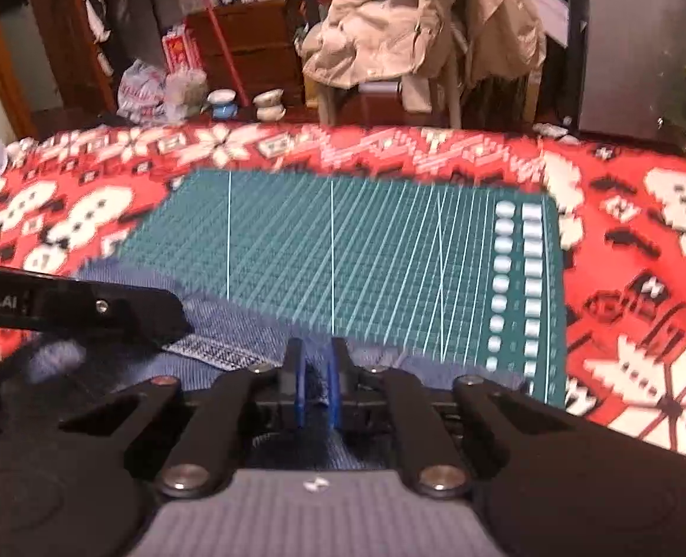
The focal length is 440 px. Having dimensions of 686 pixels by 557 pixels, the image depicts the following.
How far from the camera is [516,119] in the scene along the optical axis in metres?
1.440

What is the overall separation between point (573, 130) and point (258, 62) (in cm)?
128.3

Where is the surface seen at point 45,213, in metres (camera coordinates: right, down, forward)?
(-0.294, -0.060, 0.359)

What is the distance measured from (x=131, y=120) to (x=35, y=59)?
1.422 metres

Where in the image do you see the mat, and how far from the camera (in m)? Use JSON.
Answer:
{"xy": [361, 239], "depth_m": 0.275}

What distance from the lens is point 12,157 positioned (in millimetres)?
1226

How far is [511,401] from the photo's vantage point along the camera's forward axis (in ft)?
0.261

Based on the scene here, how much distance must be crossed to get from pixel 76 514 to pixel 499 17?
3.543 ft

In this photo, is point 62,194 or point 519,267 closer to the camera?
point 519,267

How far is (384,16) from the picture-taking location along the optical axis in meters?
0.841

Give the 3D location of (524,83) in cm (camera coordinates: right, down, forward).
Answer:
(65.8, -67.7, 135.1)

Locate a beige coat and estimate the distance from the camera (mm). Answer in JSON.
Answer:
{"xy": [426, 3], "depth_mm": 753}

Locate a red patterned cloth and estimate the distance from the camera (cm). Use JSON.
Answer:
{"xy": [656, 328], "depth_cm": 19.0}

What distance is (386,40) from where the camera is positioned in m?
0.854

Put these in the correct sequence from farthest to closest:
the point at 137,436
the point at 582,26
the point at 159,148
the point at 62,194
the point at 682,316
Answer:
the point at 582,26, the point at 159,148, the point at 62,194, the point at 682,316, the point at 137,436

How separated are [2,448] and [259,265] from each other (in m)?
0.220

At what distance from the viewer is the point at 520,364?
0.192 metres

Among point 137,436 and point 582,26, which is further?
point 582,26

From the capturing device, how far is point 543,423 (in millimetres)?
71

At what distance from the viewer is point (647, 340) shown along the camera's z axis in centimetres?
18.6
